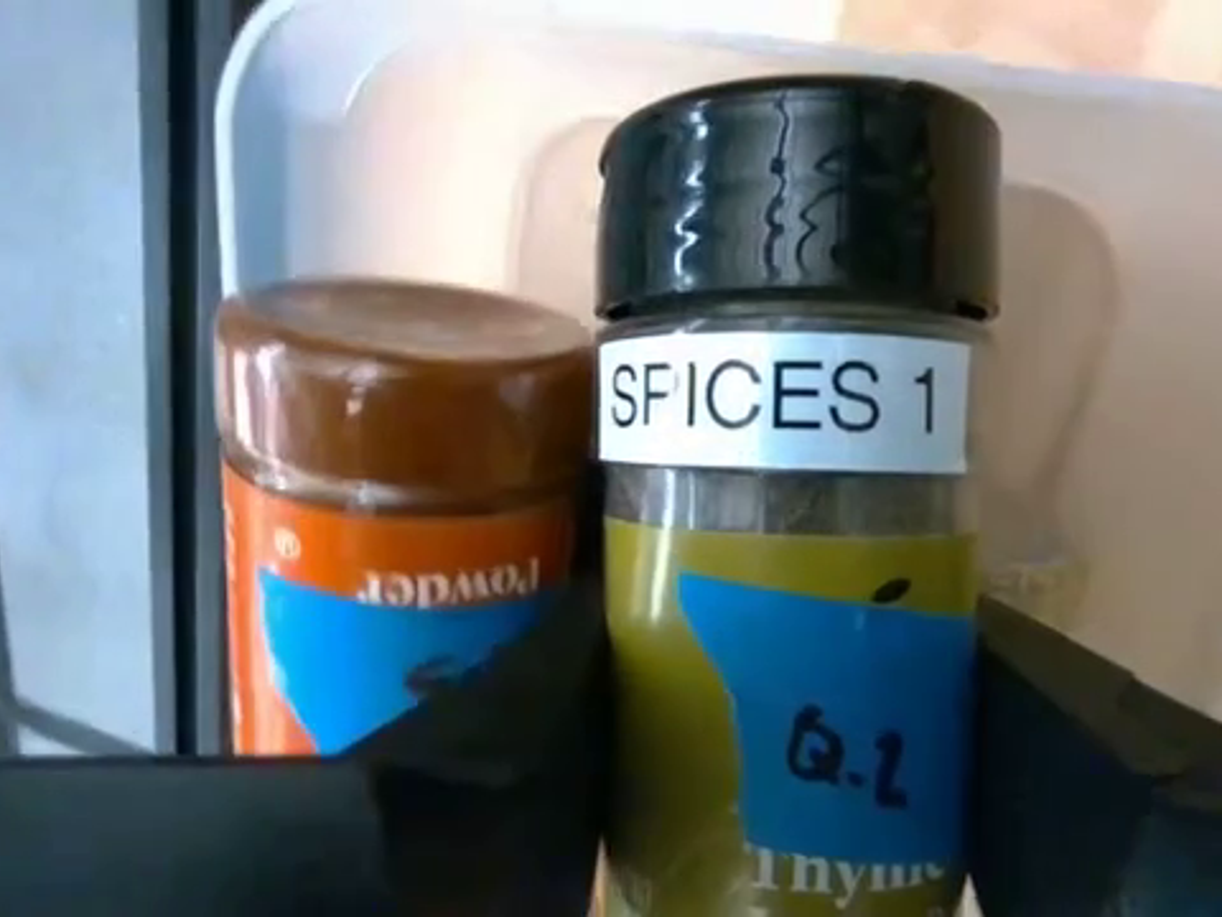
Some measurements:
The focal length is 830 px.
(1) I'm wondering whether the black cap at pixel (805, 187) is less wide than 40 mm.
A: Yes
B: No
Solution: A
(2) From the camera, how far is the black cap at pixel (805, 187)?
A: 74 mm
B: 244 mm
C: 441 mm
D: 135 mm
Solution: A
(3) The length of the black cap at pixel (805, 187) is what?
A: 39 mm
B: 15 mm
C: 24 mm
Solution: A
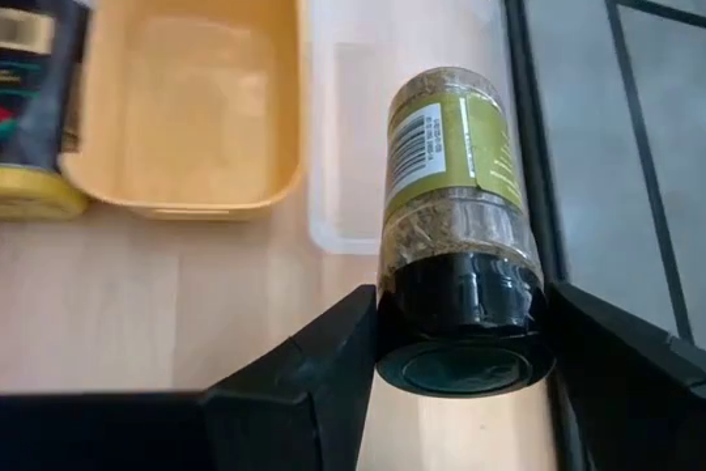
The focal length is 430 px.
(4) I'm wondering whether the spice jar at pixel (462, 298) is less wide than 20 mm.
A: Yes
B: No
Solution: B
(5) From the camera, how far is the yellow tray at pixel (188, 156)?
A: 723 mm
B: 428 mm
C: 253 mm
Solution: C
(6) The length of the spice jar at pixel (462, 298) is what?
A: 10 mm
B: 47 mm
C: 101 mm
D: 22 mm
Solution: C
